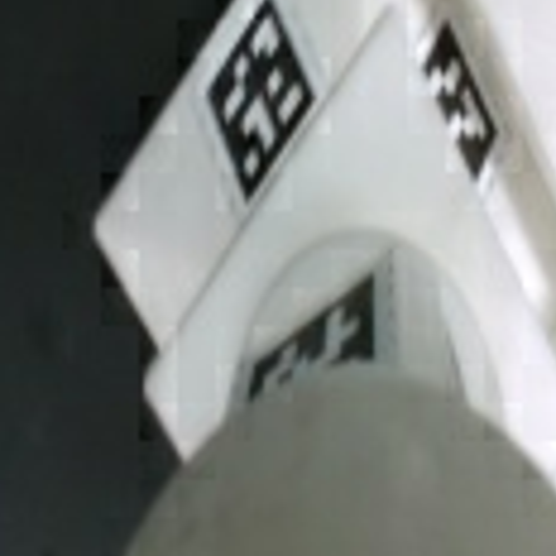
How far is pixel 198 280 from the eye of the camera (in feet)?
0.58

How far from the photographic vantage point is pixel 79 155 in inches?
7.40

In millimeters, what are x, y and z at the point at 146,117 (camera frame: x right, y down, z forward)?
(-32, -22, 186)

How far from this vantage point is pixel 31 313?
195 millimetres

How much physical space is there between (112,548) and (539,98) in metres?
0.13

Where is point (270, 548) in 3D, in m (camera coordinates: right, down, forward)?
(-0.001, 0.014, 0.068)

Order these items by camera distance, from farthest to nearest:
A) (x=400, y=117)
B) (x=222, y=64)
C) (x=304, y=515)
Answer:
(x=222, y=64) > (x=400, y=117) > (x=304, y=515)

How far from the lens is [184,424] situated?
131 millimetres

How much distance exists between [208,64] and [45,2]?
4.2 cm

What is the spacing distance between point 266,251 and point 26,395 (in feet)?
0.32

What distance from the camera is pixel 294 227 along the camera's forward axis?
0.13 metres

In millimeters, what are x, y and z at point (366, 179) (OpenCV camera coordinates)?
(15, -9, 126)

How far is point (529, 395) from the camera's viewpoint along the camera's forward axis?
13.2 centimetres

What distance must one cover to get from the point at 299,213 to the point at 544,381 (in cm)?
4.6

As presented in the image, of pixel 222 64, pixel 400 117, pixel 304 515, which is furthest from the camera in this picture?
pixel 222 64

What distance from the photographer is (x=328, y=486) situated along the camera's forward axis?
7.0 centimetres

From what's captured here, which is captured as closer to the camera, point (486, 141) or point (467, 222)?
point (467, 222)

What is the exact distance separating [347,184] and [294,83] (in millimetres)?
42

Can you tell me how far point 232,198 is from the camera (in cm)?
17.0

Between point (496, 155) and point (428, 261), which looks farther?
point (496, 155)

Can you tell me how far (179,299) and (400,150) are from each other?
0.07 m

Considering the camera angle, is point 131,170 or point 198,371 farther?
point 131,170

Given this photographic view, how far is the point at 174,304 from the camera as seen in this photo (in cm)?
17.9
